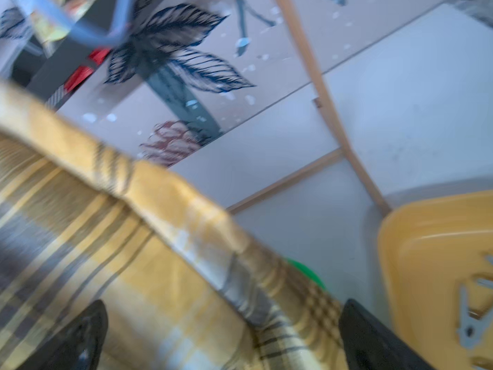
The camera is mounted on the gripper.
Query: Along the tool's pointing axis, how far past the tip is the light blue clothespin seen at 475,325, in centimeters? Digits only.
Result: 8.2
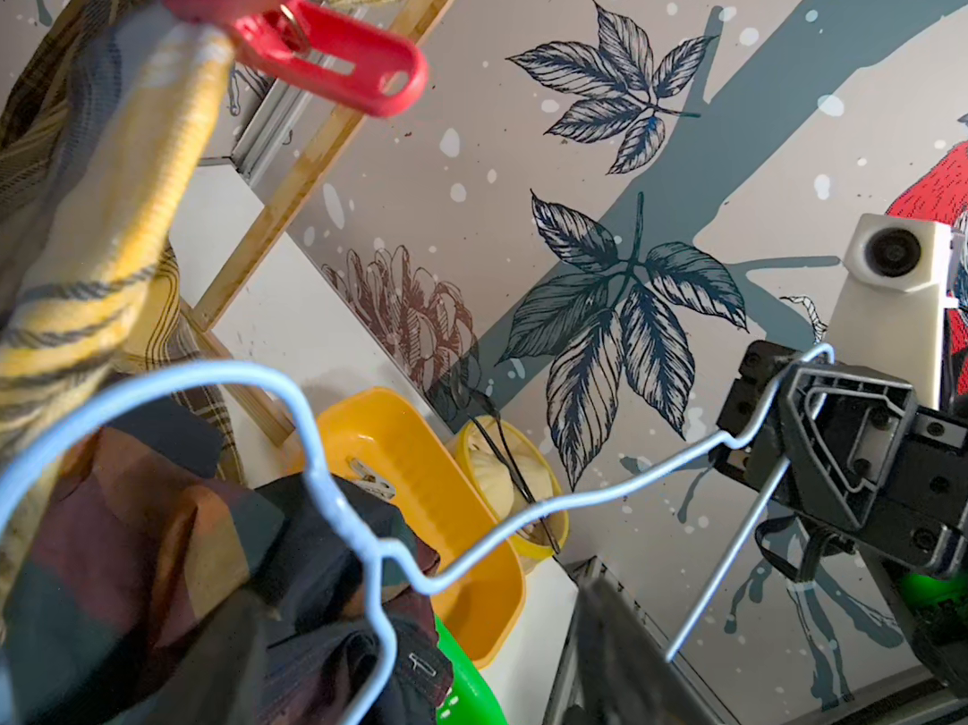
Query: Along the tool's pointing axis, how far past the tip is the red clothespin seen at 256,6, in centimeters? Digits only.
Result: 4.1
